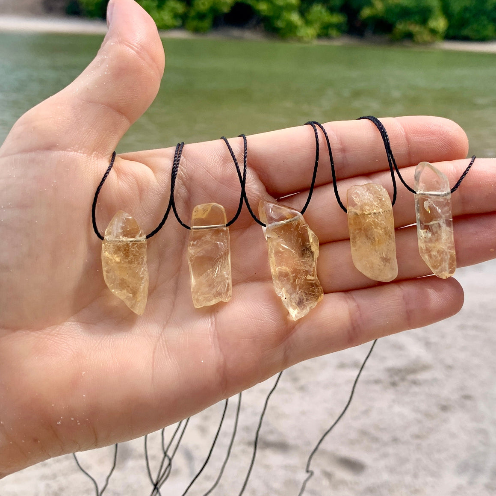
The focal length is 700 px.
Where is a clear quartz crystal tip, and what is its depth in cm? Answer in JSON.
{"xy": [435, 220], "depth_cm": 19.5}
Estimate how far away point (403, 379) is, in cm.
24.2
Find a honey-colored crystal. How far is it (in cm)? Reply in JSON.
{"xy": [291, 258], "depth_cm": 19.7}
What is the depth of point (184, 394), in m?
0.182
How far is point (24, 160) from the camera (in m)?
0.183
